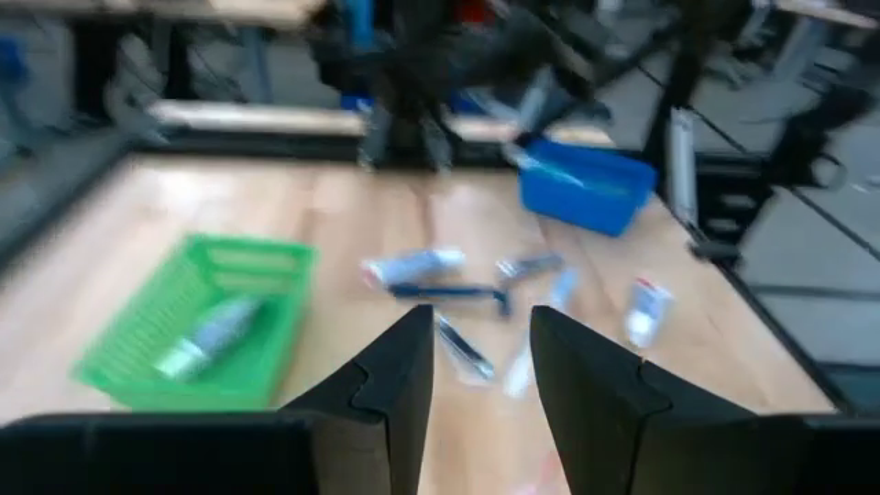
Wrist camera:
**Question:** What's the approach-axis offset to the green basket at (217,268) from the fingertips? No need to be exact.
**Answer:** 26 cm or so.

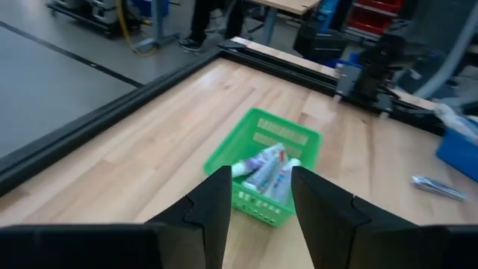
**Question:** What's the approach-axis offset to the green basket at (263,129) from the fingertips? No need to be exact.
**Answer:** 26 cm or so.

